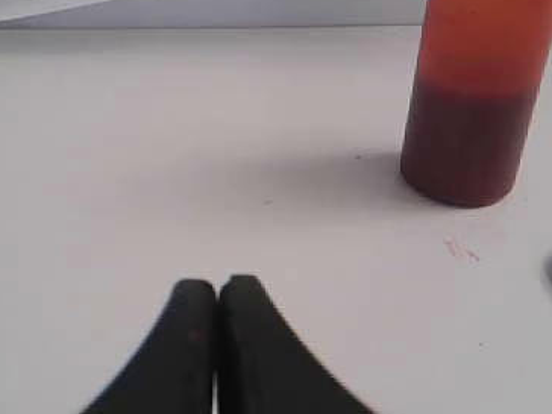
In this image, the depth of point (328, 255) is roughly 17 inches.
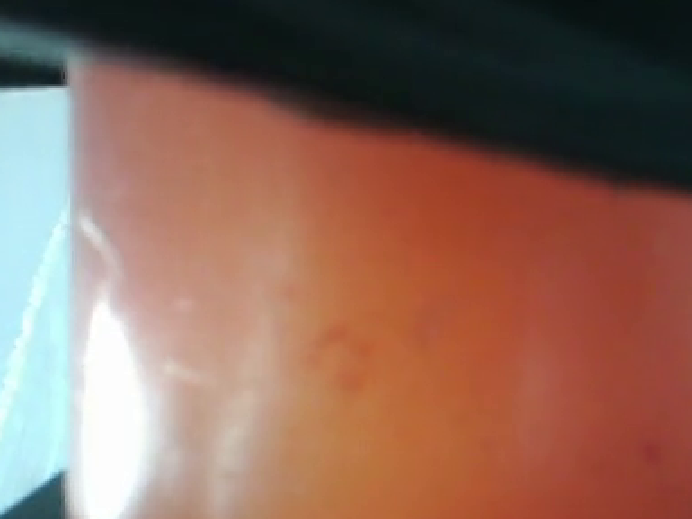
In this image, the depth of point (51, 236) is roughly 18 inches.
